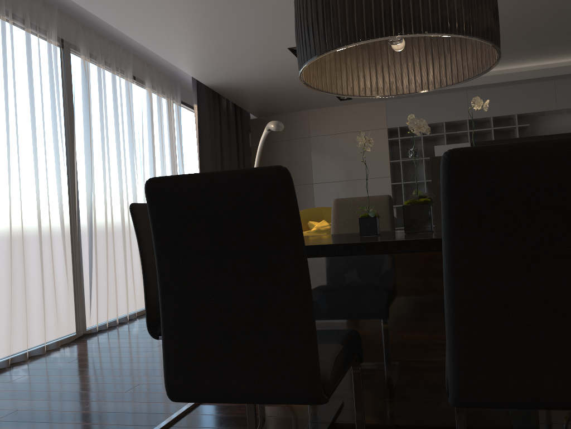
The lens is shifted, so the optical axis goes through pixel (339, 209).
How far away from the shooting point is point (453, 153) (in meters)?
1.00

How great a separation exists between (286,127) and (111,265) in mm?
3677

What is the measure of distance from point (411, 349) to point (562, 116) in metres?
6.00

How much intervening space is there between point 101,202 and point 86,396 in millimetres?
2241

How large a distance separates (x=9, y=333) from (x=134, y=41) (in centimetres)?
287

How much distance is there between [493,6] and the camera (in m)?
1.76

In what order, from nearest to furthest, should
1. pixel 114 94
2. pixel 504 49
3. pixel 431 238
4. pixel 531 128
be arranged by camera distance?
1. pixel 431 238
2. pixel 114 94
3. pixel 504 49
4. pixel 531 128

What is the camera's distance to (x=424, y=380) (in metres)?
1.91

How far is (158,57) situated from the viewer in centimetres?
522

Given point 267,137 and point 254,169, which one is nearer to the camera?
point 254,169

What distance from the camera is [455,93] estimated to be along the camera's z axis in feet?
22.4

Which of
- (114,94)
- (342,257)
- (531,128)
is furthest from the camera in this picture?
(531,128)

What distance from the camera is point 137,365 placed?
311cm

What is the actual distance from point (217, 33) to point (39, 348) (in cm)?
283

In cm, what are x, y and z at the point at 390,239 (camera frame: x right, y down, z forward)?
(16, 9, 153)

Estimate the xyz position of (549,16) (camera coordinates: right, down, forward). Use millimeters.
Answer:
(2072, -1899, 4832)

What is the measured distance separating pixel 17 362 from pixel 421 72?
3.32m

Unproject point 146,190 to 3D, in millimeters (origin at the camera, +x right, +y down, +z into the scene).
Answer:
(-457, -46, 1166)

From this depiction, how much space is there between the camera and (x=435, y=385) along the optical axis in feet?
6.24

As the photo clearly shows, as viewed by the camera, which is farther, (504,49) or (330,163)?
(330,163)

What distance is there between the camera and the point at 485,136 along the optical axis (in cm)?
708

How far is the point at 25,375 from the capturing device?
3.05m
